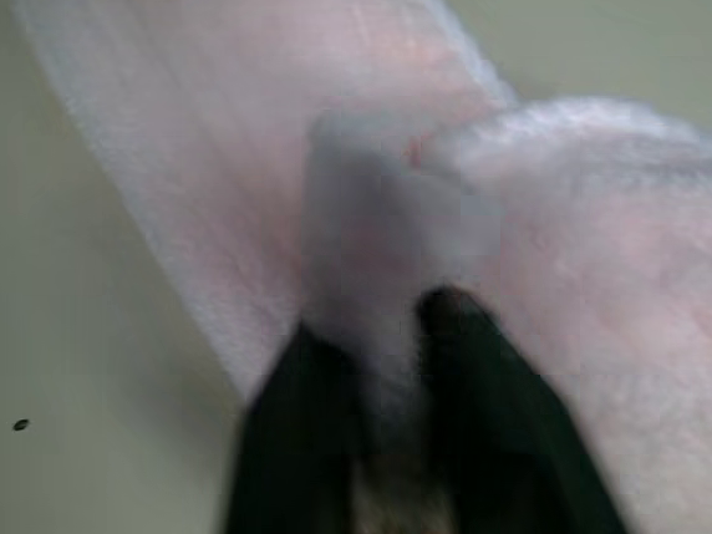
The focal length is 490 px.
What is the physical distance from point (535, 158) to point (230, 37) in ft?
0.33

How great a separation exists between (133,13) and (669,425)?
172 mm

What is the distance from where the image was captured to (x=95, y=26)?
142mm

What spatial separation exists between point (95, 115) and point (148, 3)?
0.04 metres

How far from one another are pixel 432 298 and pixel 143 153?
3.84 inches

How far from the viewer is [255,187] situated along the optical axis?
0.13 meters

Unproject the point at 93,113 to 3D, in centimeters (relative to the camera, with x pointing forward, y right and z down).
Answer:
(13.4, -7.4, -4.3)

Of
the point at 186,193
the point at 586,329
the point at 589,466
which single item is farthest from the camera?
the point at 186,193

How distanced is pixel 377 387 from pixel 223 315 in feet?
0.19

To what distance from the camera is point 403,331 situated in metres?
0.07

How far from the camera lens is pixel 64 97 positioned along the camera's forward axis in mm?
134

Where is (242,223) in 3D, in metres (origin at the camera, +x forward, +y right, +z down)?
(0.126, -0.029, -0.011)

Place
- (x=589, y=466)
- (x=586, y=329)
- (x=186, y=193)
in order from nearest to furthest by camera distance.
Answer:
1. (x=589, y=466)
2. (x=586, y=329)
3. (x=186, y=193)

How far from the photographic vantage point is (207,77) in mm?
144

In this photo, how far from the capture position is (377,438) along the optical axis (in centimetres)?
6.9

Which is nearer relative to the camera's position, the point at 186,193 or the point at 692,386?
the point at 692,386

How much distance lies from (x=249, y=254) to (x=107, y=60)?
7.6cm

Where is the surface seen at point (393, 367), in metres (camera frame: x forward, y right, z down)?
(0.069, 0.005, 0.014)

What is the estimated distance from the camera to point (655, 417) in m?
0.09

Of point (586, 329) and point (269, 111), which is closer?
point (586, 329)

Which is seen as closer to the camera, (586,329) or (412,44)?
(586,329)

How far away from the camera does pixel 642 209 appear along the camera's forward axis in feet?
0.33

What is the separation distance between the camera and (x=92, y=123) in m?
0.13
